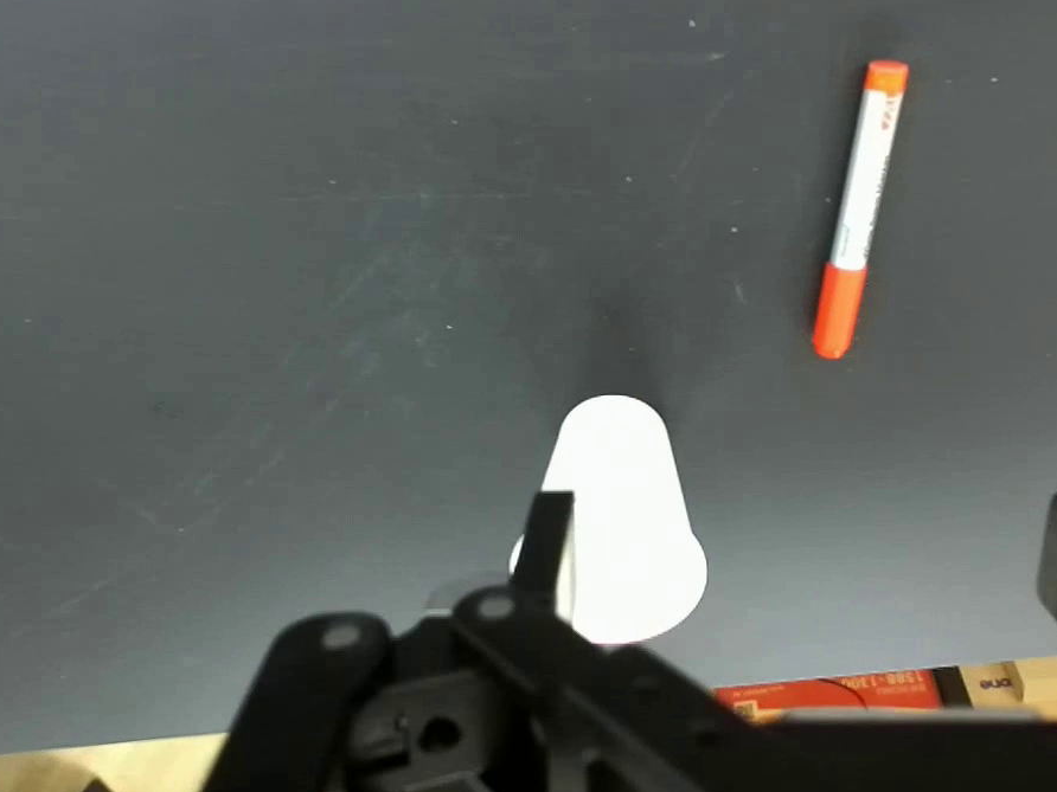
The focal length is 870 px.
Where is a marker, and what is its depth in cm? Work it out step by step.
Location: (845, 270)
Edge pixels: (827, 356), (890, 61)
Apparent size = √((890 − 827)² + (356 − 61)²) = 302 px
True size ≈ 14.1 cm
Distance from the camera = focal length × true size / apparent size = 870 × 14.1 / 302 = 40.6 cm
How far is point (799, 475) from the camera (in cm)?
50.5
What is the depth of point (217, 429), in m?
0.48
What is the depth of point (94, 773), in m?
2.03
